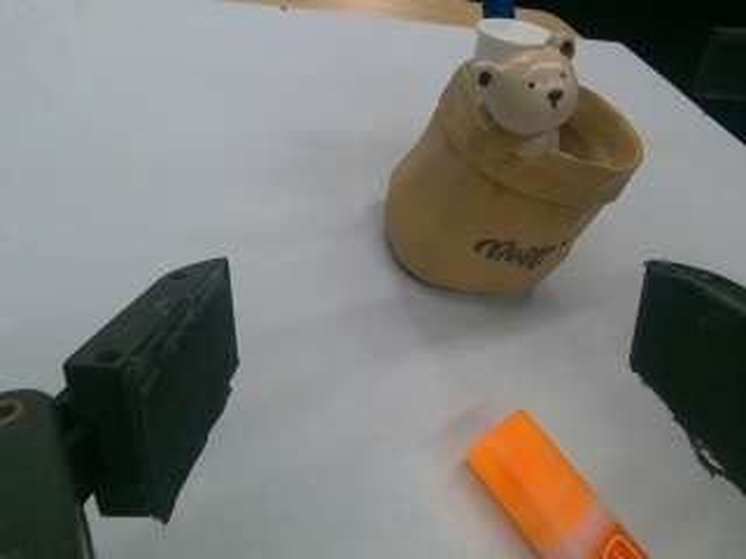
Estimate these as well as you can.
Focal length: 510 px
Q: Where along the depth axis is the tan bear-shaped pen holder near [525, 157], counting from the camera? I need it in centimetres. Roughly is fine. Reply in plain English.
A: Along the camera's viewing axis, the tan bear-shaped pen holder near [525, 157] is 17 cm out.
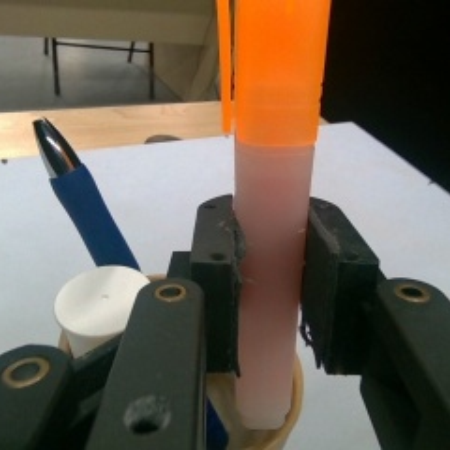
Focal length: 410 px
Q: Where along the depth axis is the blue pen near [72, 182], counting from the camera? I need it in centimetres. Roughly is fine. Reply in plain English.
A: Along the camera's viewing axis, the blue pen near [72, 182] is 12 cm out.
